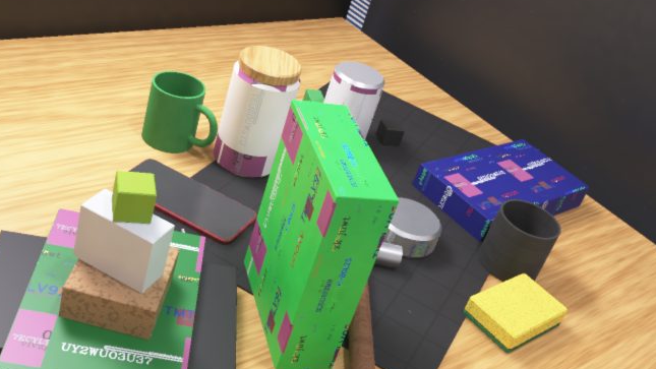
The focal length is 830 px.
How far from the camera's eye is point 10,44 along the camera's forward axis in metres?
1.179

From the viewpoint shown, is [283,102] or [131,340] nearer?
[131,340]

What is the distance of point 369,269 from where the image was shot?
2.483 ft

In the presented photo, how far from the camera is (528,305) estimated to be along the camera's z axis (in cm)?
96.3

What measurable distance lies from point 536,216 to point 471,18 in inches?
21.96

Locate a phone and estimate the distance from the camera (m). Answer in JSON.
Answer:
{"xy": [196, 203], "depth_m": 0.976}

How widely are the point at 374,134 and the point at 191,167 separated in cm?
32.2

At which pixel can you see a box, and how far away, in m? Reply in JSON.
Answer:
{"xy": [122, 244], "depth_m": 0.726}

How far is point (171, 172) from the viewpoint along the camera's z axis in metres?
1.014

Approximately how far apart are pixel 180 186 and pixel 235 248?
0.373ft

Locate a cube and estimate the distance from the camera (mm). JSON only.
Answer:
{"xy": [390, 132], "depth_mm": 1225}

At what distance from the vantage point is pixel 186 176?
101.6 centimetres

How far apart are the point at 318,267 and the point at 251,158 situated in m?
0.334

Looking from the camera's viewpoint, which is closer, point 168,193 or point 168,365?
point 168,365

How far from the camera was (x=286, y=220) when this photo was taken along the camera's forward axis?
0.805m

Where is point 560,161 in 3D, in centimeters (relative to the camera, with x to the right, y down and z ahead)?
(40.0, -4.0, 142.1)

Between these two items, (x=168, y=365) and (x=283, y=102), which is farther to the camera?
(x=283, y=102)

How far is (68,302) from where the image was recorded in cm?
73.2

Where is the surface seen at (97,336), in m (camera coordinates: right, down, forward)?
(-0.203, 0.134, 0.736)

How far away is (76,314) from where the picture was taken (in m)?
0.739

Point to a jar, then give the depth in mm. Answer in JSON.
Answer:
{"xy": [256, 110], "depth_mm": 1004}
